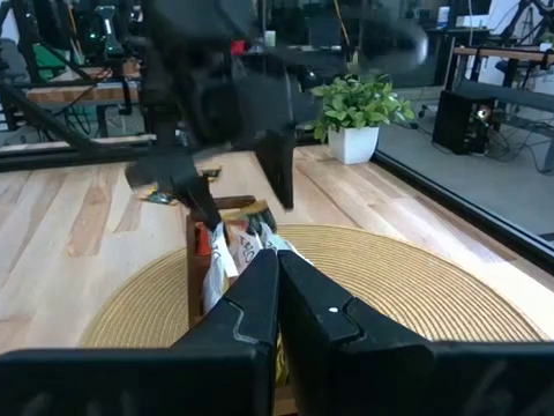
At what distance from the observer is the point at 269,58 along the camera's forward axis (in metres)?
0.274

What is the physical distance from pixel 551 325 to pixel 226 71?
1.073 ft

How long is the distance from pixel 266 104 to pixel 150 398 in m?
0.272

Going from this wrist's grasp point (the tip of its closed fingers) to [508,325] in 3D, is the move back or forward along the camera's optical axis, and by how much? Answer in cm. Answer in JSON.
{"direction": "forward", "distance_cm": 20.6}

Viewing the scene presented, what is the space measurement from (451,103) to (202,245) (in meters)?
3.433

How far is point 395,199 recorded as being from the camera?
0.552 meters

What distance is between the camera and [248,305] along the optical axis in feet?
0.231

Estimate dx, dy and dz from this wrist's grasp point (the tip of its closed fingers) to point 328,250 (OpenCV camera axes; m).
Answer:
(0.054, 0.028, 0.311)

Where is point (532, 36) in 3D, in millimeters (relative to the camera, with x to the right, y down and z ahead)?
(1962, -1321, 3025)

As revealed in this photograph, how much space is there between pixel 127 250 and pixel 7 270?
124mm

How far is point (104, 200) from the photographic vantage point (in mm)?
538

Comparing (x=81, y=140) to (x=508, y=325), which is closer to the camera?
(x=508, y=325)

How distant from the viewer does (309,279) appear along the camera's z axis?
8.5 centimetres

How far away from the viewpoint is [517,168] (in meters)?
2.919

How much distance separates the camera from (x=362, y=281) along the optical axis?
367mm

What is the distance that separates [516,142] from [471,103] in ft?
2.127

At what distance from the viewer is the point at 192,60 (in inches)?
11.06

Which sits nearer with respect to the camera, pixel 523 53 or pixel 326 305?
pixel 326 305

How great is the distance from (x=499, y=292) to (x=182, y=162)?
1.002ft

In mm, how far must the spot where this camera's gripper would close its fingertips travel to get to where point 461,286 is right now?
310

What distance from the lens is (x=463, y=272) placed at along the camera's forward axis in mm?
383

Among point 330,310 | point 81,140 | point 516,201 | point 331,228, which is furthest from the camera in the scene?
point 516,201

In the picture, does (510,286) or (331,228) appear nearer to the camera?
(510,286)

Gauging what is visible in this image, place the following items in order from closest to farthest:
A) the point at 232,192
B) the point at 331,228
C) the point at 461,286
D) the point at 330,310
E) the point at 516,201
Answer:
the point at 330,310, the point at 461,286, the point at 331,228, the point at 232,192, the point at 516,201

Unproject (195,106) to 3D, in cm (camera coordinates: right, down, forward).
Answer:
(-6.4, -7.9, 29.0)

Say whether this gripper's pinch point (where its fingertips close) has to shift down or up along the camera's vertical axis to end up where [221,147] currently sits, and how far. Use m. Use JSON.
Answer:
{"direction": "up", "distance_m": 0.069}

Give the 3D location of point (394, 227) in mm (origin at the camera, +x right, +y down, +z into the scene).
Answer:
(143, 24, 473)
